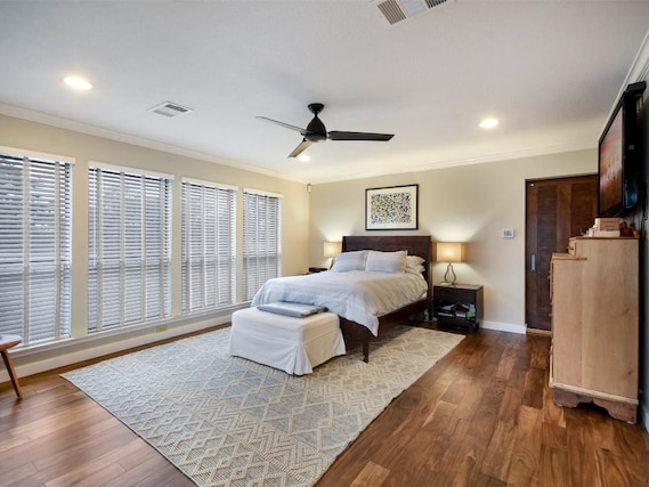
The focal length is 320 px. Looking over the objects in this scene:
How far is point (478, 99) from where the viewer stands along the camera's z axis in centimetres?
302

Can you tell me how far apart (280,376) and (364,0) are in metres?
2.93

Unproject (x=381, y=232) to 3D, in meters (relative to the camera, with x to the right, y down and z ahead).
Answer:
(1.00, -0.20, 5.80)

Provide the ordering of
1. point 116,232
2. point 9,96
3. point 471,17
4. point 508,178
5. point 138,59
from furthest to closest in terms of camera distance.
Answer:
point 508,178, point 116,232, point 9,96, point 138,59, point 471,17

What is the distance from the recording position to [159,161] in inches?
165

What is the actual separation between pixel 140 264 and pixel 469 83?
403 cm

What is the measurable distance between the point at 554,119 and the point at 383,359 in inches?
123

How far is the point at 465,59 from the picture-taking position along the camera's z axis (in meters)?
2.34

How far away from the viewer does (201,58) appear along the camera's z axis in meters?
2.25

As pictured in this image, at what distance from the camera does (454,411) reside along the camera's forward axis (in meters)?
2.49

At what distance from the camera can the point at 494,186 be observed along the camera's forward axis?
477cm

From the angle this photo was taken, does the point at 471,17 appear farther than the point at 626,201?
No

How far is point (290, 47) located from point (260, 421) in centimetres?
259

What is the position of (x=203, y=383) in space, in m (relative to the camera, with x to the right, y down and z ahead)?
(-1.09, 1.27, 2.88)

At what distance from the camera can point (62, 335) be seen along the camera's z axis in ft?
10.9

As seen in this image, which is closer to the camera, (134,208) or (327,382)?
(327,382)

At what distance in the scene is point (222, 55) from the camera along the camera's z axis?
2214mm

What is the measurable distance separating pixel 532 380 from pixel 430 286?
2.17 m

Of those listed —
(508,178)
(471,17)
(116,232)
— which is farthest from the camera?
(508,178)

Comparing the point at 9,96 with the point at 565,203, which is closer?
the point at 9,96

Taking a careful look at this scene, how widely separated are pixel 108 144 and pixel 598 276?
492cm

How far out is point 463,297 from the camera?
4.59 metres

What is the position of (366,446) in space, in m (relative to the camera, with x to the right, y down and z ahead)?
(0.26, 1.28, 2.05)
